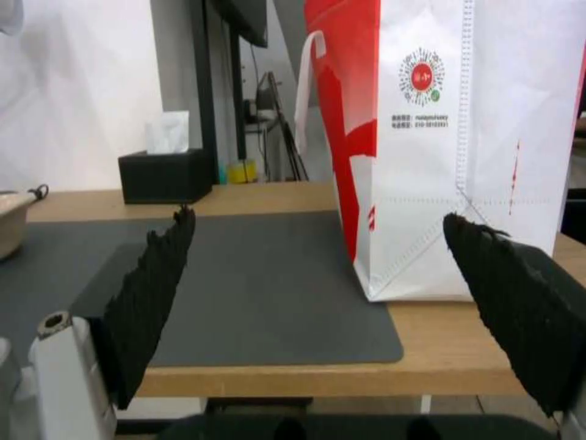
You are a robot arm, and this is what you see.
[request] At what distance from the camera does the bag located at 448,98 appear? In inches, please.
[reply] 12.4 inches
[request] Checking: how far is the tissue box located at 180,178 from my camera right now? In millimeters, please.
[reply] 753 millimeters
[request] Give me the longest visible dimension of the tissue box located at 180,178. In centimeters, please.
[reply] 23.2 centimeters
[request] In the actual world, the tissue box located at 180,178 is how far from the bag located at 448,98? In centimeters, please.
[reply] 62.9 centimeters
